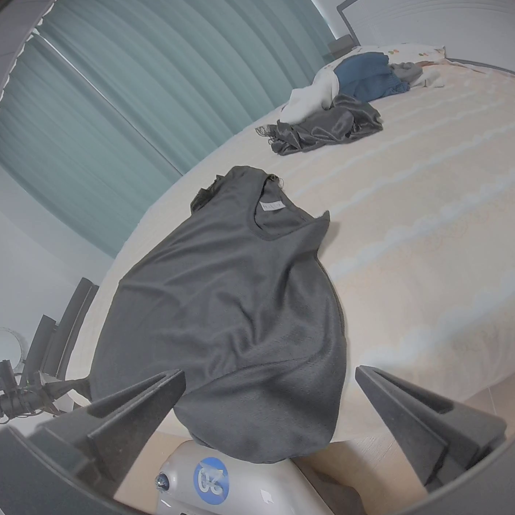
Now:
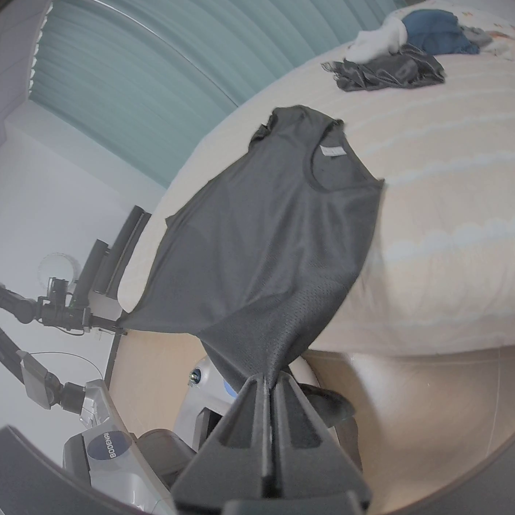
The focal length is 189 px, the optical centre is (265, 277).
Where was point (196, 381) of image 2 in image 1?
[165, 488]
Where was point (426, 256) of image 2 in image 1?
[412, 360]
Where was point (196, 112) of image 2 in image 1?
[143, 180]
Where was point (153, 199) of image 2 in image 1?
[101, 269]
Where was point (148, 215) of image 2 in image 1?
[96, 287]
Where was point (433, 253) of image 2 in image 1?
[420, 354]
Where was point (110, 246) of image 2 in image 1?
[58, 322]
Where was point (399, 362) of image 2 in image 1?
hidden
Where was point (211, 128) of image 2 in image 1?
[157, 195]
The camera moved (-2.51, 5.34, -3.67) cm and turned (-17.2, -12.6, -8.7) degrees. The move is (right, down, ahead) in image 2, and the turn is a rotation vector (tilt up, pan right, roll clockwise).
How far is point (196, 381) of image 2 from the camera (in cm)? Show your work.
Match in image 1: (165, 488)
Lens distortion: too large to triangulate
Depth: about 44.6 cm
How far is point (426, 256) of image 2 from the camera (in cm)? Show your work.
Match in image 1: (412, 360)
Lens distortion: too large to triangulate
Depth: about 11.8 cm
